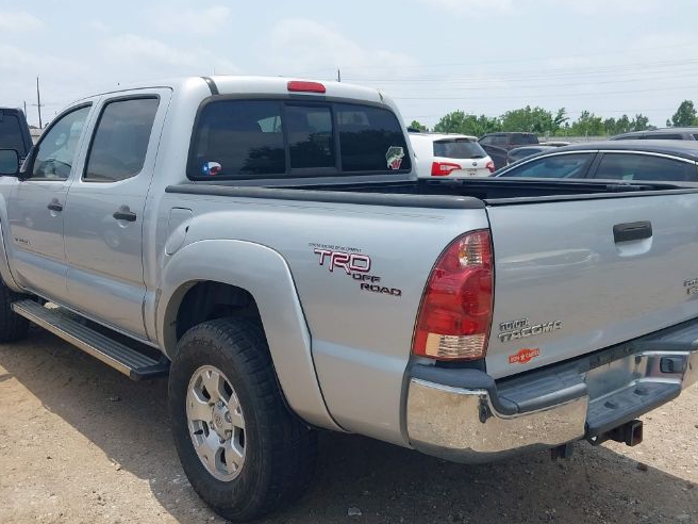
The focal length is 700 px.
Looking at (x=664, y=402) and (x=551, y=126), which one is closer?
(x=664, y=402)

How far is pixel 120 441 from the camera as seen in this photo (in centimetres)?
402

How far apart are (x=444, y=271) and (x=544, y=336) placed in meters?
0.51

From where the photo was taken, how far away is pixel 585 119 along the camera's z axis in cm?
6296

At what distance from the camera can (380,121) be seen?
4546mm

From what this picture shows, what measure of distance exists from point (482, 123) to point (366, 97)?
53073 millimetres

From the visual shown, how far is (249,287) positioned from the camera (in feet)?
9.42

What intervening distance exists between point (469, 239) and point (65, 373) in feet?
12.9

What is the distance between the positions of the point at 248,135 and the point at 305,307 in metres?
1.49

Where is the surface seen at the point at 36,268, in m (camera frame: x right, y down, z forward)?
(-2.15, 0.05, 4.74)

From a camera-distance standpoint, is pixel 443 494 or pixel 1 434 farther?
pixel 1 434

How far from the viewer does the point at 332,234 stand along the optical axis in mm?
2590

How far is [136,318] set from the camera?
3.73 metres

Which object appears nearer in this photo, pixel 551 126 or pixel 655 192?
pixel 655 192

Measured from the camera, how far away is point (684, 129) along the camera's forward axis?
11.7m

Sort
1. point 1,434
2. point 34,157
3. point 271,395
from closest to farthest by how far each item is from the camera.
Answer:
point 271,395 → point 1,434 → point 34,157

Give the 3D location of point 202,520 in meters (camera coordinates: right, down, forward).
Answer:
(-0.68, 1.19, 3.20)

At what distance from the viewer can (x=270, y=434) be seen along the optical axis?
9.33 feet

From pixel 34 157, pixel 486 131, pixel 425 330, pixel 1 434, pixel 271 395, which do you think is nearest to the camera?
pixel 425 330

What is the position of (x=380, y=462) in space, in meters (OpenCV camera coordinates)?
(0.17, 1.08, 3.76)

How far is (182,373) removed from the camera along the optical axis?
10.7ft

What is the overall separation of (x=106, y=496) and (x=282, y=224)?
1.72 m

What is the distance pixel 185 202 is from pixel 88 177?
1.19m
